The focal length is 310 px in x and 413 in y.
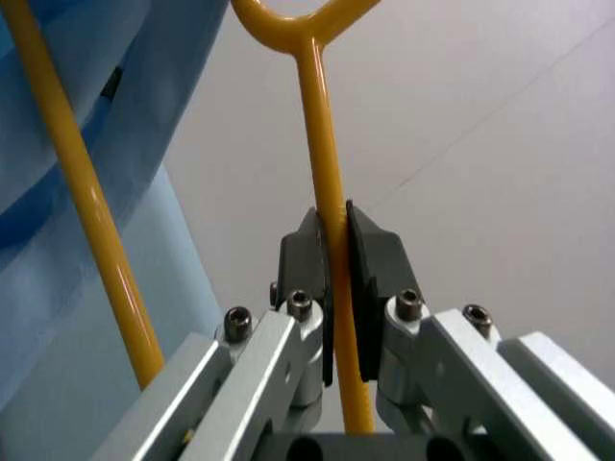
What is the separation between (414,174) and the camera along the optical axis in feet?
2.448

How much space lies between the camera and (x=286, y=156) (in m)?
0.770

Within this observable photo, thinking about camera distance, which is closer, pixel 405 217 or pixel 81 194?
pixel 81 194

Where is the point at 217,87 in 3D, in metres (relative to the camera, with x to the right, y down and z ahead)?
(-0.230, -0.290, 0.823)

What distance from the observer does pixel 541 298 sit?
0.658 metres

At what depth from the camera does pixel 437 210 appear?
72.2 cm

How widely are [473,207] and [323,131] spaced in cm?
69.3

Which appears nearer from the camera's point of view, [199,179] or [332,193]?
[332,193]

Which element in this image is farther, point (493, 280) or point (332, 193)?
point (493, 280)

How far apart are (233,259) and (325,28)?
600 millimetres

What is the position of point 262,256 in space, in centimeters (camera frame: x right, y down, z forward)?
(-9.4, 3.9, 70.7)

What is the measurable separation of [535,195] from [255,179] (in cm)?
64.1

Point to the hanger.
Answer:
(322, 116)

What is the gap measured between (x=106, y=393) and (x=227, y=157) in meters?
0.446

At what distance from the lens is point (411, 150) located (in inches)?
30.11

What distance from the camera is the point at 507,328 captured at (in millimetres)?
643

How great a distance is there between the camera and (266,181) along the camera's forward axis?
2.467 ft

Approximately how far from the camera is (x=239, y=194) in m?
0.741
